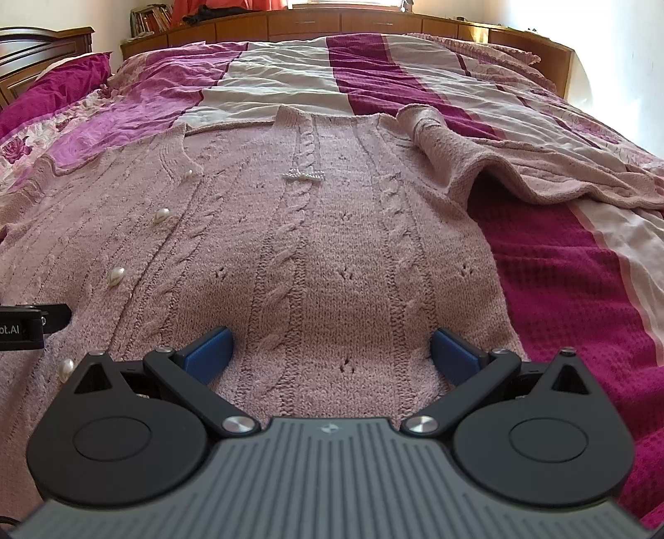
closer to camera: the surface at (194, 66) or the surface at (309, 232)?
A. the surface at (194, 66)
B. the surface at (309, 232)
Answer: B
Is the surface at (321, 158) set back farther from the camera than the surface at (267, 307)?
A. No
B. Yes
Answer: B
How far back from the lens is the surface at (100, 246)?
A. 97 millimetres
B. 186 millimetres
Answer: B
